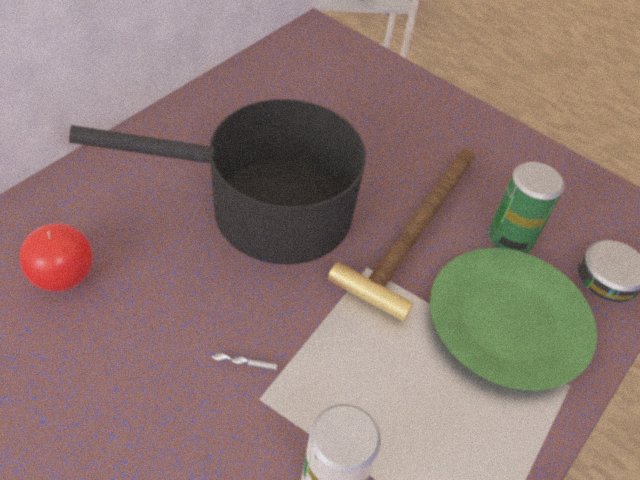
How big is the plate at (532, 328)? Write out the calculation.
Physical size ≈ 21.1 cm
Edge pixels: (435, 280), (591, 358)
Size in pixels = √((591 − 435)² + (358 − 280)²) = 174 px
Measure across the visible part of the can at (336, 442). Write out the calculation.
Physical size ≈ 6.6 cm
Edge pixels: (308, 442), (380, 442)
Size in pixels = 380 − 308 = 72 px
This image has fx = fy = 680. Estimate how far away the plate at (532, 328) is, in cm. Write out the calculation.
Depth = focal length × physical size / size in pixels = 680 × 21.1 / 174 = 82.5 cm
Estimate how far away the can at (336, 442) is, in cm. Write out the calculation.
Depth = focal length × physical size / size in pixels = 680 × 6.6 / 72 = 62.3 cm
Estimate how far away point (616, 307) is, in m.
0.905
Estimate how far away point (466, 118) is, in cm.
112.2
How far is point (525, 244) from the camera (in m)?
0.924
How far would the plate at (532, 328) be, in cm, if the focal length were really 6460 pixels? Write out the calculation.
Depth = focal length × physical size / size in pixels = 6460 × 21.1 / 174 = 783.4 cm
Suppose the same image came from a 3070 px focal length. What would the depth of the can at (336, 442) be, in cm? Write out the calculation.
Depth = focal length × physical size / size in pixels = 3070 × 6.6 / 72 = 281.4 cm
